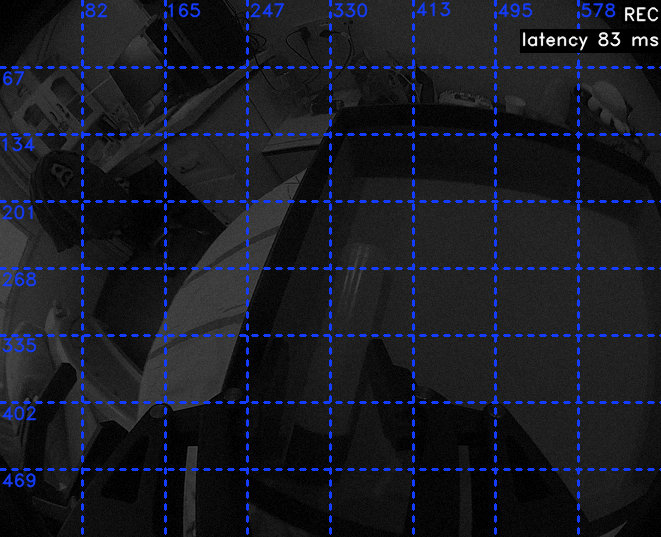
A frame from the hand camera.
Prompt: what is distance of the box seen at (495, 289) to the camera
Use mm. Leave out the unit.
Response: 123

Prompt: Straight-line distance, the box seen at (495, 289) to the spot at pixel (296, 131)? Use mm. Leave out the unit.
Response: 861

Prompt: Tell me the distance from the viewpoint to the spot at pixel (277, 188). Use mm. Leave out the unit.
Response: 226

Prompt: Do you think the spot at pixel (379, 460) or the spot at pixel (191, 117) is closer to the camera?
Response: spot at pixel (379, 460)

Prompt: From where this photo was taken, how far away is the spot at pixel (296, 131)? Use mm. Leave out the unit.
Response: 771

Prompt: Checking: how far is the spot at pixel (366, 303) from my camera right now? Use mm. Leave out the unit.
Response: 125

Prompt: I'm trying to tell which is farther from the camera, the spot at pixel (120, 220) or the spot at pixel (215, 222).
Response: spot at pixel (215, 222)

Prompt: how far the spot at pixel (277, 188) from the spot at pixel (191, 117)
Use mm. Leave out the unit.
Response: 555

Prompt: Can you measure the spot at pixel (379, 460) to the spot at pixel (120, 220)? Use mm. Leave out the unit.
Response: 1192

